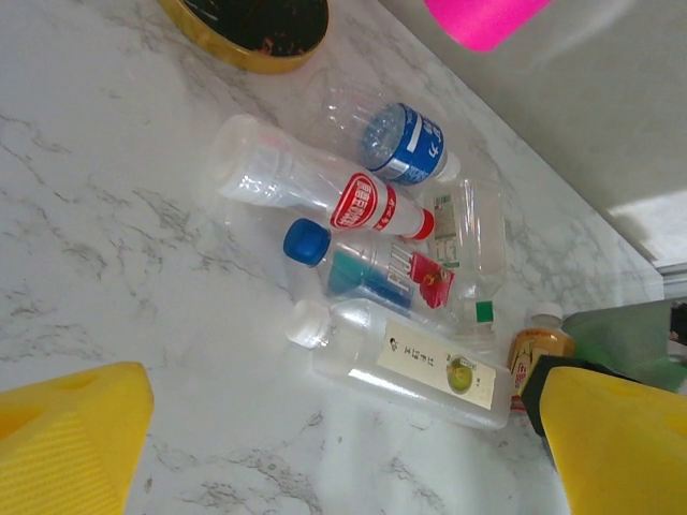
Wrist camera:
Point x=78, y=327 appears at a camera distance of 9.4 in.
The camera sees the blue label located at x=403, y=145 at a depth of 13.6 in.
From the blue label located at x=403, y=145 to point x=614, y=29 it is 11.8 in.
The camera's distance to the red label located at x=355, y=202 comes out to 12.2 in.
